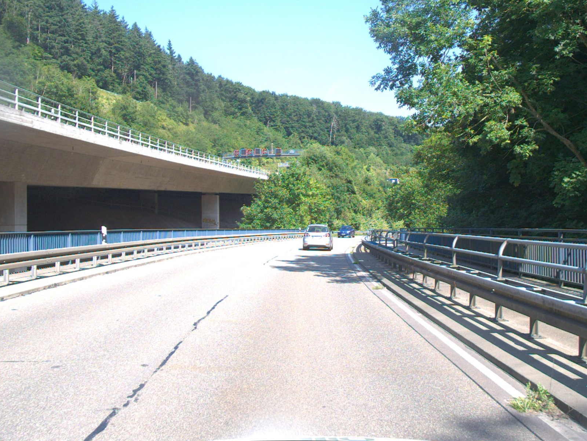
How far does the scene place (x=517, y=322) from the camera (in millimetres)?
9028

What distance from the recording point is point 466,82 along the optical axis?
15188mm

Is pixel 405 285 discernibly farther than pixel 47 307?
Yes

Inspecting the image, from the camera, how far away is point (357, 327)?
29.6 ft

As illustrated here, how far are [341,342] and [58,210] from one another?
7710 centimetres

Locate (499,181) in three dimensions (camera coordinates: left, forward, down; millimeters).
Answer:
(-7745, 22176, -1386)

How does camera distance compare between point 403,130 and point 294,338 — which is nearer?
point 294,338

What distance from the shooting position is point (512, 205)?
21.3 meters

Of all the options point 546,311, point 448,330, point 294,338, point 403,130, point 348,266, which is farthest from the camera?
point 348,266

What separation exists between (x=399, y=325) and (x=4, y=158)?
32865 mm

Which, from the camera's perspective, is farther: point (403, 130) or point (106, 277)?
point (106, 277)

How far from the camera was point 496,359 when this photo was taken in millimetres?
6738

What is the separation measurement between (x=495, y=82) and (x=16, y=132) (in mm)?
27002

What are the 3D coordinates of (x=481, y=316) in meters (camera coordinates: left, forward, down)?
(-3.06, 9.64, 1.48)

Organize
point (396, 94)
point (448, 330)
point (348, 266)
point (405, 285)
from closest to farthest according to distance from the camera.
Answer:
point (448, 330) → point (396, 94) → point (405, 285) → point (348, 266)

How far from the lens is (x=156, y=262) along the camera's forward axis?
2159cm

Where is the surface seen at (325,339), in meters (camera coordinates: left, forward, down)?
(-0.43, 8.08, 1.53)

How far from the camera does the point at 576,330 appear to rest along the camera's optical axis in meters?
5.85

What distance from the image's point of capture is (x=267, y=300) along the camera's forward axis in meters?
11.8

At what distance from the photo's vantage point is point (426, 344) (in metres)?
7.86

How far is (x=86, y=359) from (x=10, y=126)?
2703 centimetres

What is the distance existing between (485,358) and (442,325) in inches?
81.2

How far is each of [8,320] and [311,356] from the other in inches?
191
